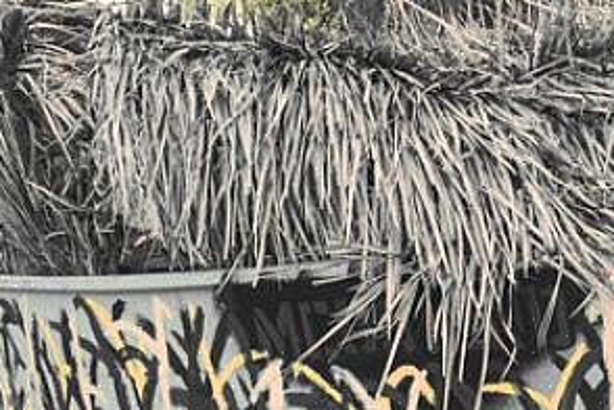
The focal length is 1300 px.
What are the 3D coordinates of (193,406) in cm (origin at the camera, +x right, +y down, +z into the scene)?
(-29, 52, 336)

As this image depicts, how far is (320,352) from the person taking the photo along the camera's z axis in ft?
10.2

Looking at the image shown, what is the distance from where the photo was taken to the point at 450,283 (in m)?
2.85

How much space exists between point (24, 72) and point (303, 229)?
1236 millimetres

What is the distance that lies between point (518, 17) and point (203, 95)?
2.79ft

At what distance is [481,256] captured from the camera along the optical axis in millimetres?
2820

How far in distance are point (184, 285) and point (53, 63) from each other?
37.5 inches

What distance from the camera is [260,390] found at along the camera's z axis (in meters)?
3.21

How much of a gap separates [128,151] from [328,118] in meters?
0.68

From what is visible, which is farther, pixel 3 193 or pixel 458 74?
pixel 3 193

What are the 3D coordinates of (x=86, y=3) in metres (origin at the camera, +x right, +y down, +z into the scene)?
(-0.66, -0.60, 3.96)

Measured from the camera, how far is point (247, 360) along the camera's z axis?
3.22 metres

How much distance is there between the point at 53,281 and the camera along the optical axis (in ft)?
12.3

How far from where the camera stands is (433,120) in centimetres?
300

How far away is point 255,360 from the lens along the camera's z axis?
320cm

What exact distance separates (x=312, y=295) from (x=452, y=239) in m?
0.42

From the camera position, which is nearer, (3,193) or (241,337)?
(241,337)

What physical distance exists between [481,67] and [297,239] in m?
0.62

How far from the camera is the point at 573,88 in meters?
3.09

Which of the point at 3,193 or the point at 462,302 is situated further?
the point at 3,193

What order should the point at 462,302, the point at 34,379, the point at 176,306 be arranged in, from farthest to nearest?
the point at 34,379, the point at 176,306, the point at 462,302

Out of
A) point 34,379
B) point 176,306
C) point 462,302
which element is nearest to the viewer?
point 462,302

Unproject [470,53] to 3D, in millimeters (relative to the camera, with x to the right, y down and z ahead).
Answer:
(410, -378, 3252)
